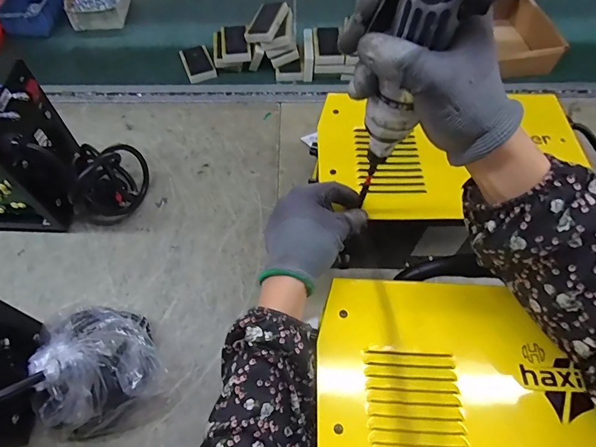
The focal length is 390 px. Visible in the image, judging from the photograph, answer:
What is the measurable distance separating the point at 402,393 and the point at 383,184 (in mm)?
220

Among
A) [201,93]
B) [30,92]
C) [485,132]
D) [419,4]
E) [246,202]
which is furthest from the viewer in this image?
[201,93]

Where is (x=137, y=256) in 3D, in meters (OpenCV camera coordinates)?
(-0.229, 0.047, 0.545)

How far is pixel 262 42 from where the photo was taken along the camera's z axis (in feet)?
2.238

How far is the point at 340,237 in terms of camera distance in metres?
0.373

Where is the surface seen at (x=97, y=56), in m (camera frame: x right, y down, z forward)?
(-0.399, -0.332, 0.754)

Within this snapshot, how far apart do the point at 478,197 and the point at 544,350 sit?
15.8 cm

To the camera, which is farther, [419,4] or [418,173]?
[418,173]

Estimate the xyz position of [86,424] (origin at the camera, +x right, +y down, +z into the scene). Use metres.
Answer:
(-0.229, 0.217, 0.409)

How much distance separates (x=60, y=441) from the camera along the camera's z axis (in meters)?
0.427

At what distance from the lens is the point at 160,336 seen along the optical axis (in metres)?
0.489

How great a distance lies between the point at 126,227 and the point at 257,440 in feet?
1.274

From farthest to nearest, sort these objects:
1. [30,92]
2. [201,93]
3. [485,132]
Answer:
[201,93], [30,92], [485,132]

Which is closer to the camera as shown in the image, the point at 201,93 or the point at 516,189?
the point at 516,189

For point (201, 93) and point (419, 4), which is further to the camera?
point (201, 93)

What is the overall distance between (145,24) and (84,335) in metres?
0.686

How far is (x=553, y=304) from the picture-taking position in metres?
0.318

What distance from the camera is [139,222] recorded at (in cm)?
57.4

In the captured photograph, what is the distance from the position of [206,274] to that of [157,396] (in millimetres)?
161

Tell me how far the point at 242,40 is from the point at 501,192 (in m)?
0.564

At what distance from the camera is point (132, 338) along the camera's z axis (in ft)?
1.376

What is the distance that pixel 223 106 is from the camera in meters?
0.690

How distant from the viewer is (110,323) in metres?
0.418
